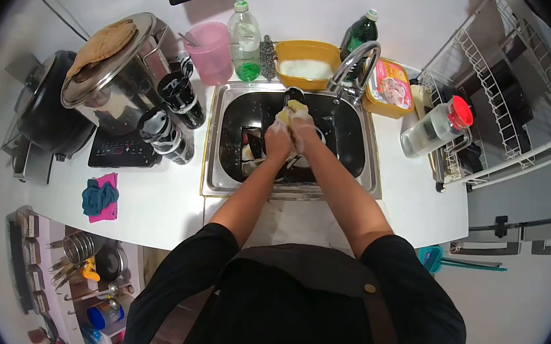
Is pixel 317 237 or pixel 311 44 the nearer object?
pixel 317 237

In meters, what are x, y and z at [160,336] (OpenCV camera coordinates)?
(-0.101, 0.145, 0.115)

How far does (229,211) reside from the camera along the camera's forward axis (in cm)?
36.5

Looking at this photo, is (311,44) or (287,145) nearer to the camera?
(287,145)

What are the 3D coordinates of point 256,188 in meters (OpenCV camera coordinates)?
(-0.036, 0.032, 0.392)

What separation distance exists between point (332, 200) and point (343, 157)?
360mm

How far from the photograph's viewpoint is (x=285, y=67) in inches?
22.24

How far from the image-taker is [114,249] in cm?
99.4

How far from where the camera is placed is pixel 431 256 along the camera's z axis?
1196 mm

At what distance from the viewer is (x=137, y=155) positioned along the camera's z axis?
447mm

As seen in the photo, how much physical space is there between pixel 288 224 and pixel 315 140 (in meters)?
0.203

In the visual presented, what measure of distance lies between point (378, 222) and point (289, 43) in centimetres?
53.7

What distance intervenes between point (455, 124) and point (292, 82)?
420mm

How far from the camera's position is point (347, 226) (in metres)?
0.355

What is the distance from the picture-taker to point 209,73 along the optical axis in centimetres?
53.0

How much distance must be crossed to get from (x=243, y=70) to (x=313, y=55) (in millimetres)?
218

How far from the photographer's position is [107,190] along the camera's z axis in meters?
0.453

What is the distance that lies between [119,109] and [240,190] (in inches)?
17.30

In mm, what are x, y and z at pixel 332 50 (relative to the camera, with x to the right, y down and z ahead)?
(169, -362, 517)

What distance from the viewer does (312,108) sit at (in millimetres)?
643
